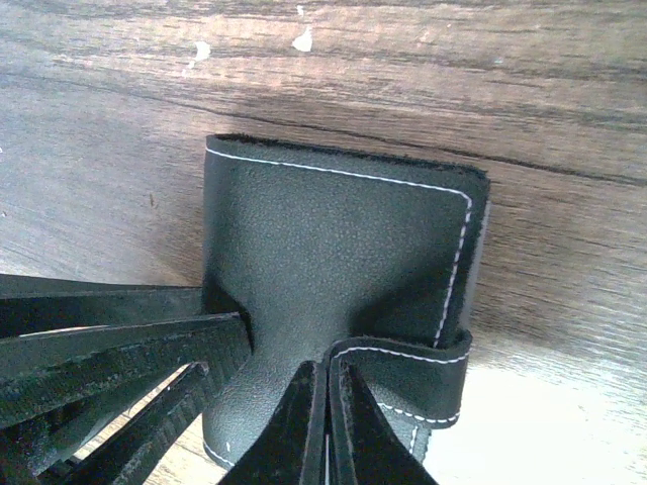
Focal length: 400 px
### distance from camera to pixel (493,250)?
Pixel (493,250) sits about 99 mm away.

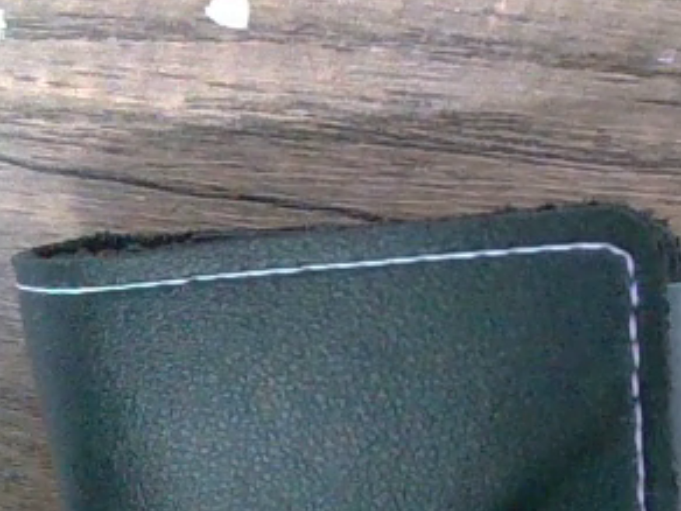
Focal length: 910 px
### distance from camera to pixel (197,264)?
Pixel (197,264) sits about 103 mm away.

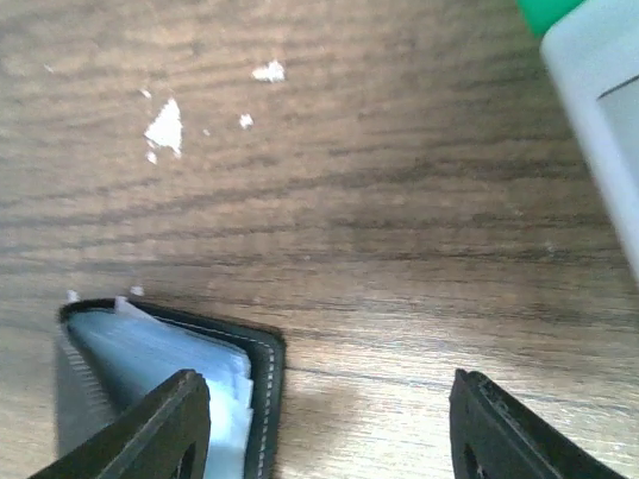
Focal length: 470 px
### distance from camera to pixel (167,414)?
Pixel (167,414) sits about 76 mm away.

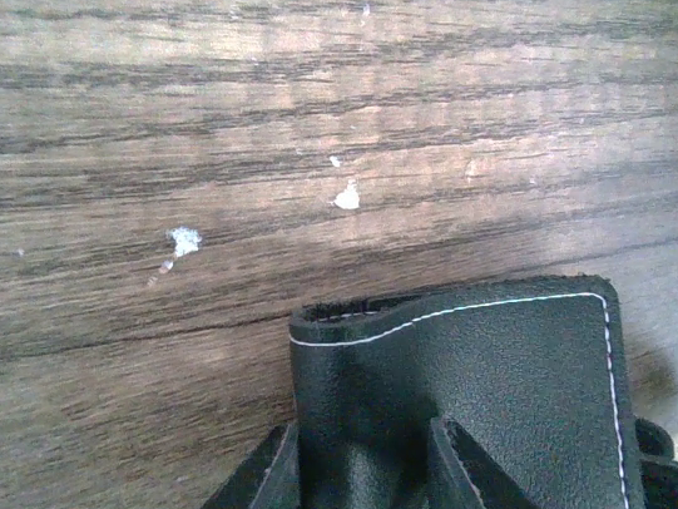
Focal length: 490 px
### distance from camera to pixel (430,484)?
Pixel (430,484) sits about 87 mm away.

